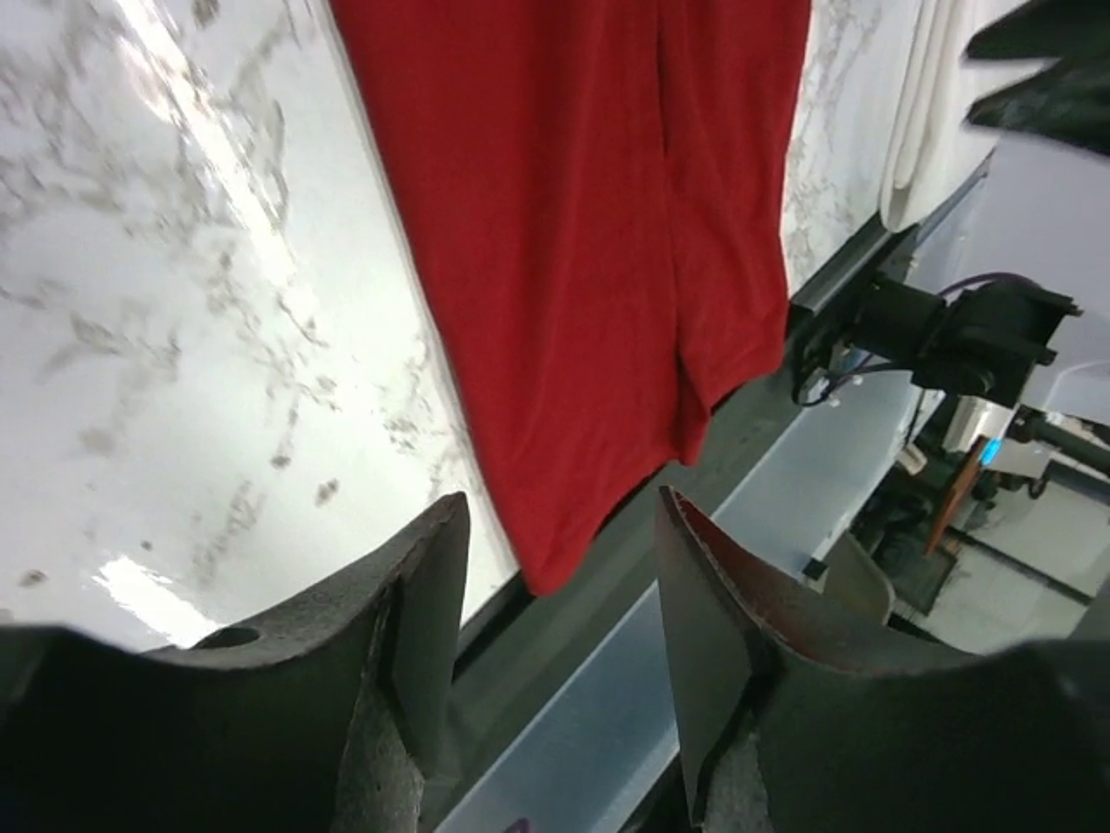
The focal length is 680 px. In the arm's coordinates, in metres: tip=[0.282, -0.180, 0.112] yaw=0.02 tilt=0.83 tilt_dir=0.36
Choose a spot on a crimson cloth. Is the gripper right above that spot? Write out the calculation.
Crimson cloth: at (583, 151)
Spot straight below the gripper: (310, 338)
Offset right in the image ≈ 0.111 m
Offset up in the image ≈ 0.037 m
Image right, in the arm's axes = (cos(yaw), sin(yaw)) = (cos(0.02), sin(0.02)) = (1.000, 0.020)
Image up, in the arm's axes = (-sin(yaw), cos(yaw)) = (-0.020, 1.000)
Move = offset right × image right + offset up × image up = 0.111 × (1.000, 0.020) + 0.037 × (-0.020, 1.000) = (0.110, 0.039) m
New position = tip + move = (0.282, -0.180) + (0.110, 0.039) = (0.392, -0.141) m
Distance to move = √(0.110² + 0.039²) = 0.117 m
Lined up (within 0.02 m)? 0.117 ≥ 0.02, so no
